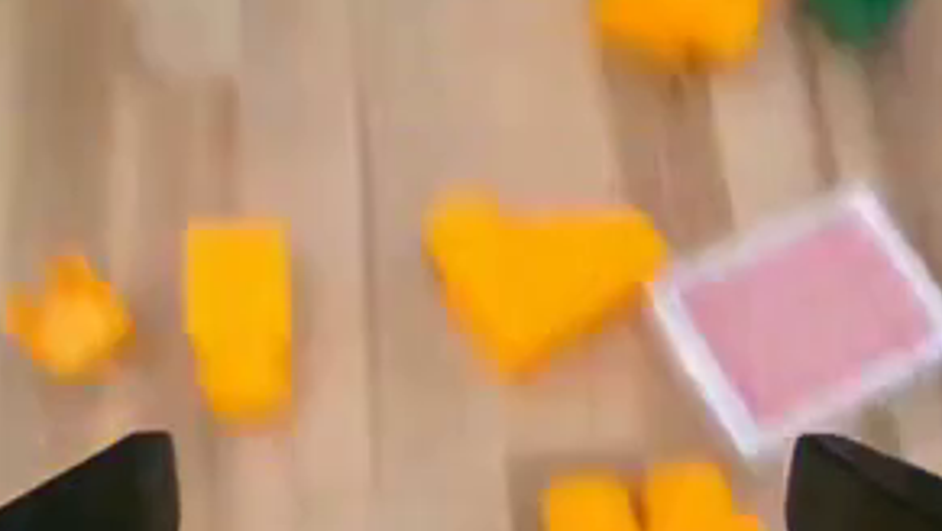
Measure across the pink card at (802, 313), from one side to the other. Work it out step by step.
Actual span ≈ 6.9 cm
Edge pixels: (757, 229), (856, 414)
Span in the image = √((856 − 757)² + (414 − 229)²) = 210 px
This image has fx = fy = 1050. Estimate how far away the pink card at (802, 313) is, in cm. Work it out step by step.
Depth = focal length × actual span ÷ span in the image = 1050 × 6.9 ÷ 210 = 34.5 cm
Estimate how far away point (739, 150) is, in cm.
38.7
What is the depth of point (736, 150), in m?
0.387
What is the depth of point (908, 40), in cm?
40.8
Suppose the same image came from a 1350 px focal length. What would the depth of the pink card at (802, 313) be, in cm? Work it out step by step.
Depth = focal length × actual span ÷ span in the image = 1350 × 6.9 ÷ 210 = 44.4 cm
